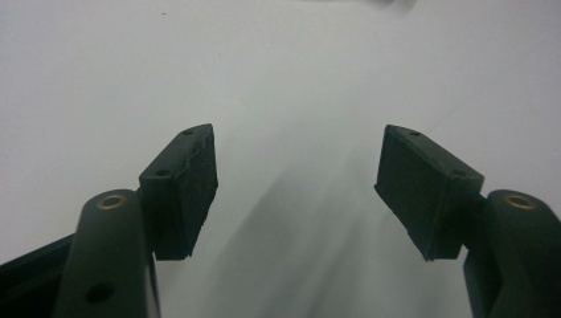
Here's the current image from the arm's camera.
Checking: how far is the spot at (383, 293) from the spot at (449, 278)? In millimeters, please. Roughly is fine. Spell it out.
Answer: Twenty-five millimetres.
Checking: how far is the spot at (487, 141) from the spot at (498, 53)? In millimeters, please. Roughly is fine. Spell it out.
Answer: Sixty-one millimetres.
Checking: how far is the spot at (335, 231) from the spot at (445, 243)? In millimeters, please. Roughly is fine. Spell it out.
Answer: Forty-five millimetres.
Which of the spot at (498, 53) and the spot at (335, 231) is at the front, depth-wise?
Answer: The spot at (335, 231).
Estimate the camera's range to the spot at (449, 278). In millimeters, please. Roughly is fine. Spell it out.
Answer: One hundred four millimetres.
